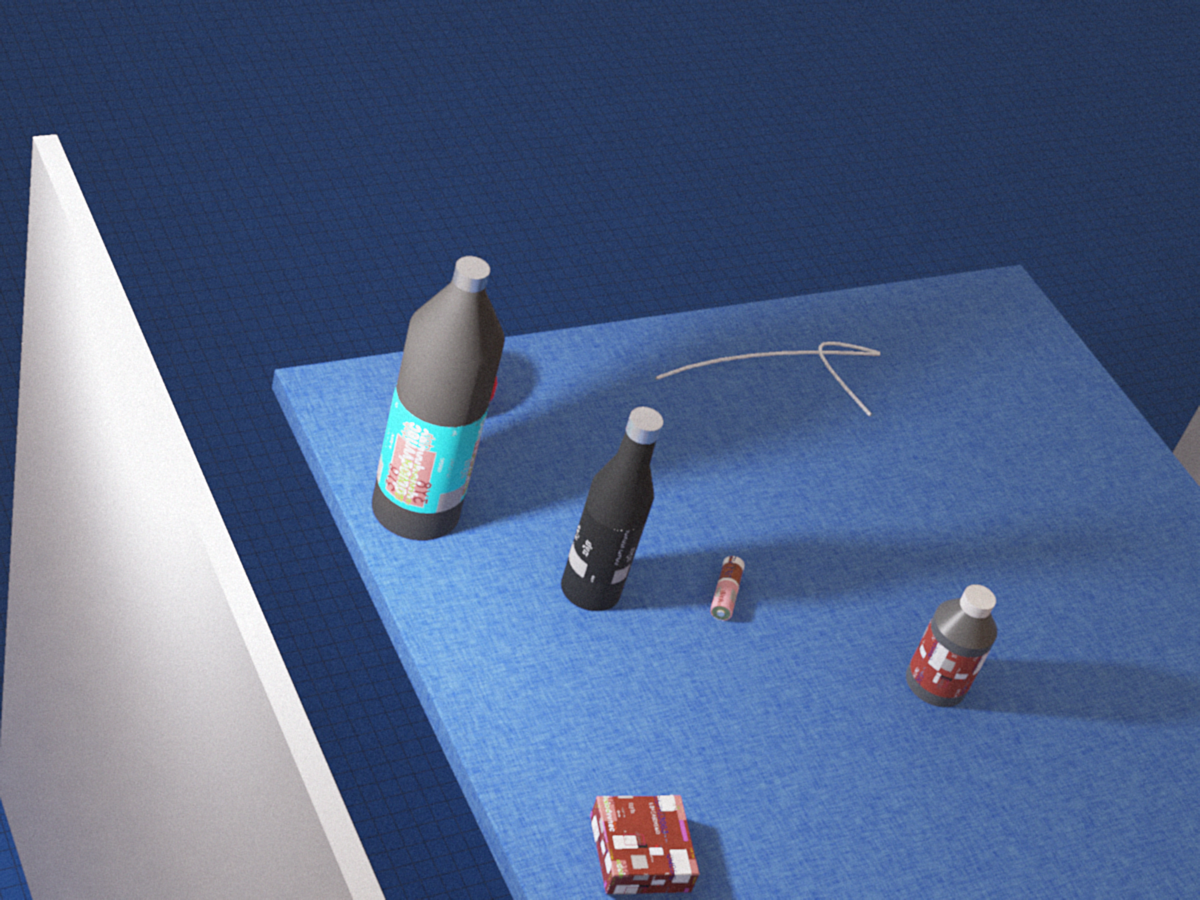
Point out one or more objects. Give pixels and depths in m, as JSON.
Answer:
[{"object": "battery", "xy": [727, 588], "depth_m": 2.128}]

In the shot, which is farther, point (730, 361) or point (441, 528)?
point (730, 361)

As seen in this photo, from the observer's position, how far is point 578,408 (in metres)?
2.295

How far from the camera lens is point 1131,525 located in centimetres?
235.9

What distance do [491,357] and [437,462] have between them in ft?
0.426

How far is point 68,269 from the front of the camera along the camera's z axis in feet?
6.137

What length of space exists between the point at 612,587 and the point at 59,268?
589mm

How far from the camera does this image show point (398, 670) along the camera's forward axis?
2.825 meters

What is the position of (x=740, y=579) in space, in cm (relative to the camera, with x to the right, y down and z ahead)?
(13.8, 12.7, 215.0)

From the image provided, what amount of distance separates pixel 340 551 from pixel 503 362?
714 mm

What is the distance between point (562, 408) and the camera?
7.510ft

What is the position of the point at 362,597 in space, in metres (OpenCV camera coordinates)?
(-0.315, 0.196, 2.899)

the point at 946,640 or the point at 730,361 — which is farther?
the point at 730,361

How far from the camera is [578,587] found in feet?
6.823

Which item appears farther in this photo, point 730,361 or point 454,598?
point 730,361

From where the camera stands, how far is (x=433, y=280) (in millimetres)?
3390

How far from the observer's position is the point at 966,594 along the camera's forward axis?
2.042m

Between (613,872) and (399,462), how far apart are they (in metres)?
0.447
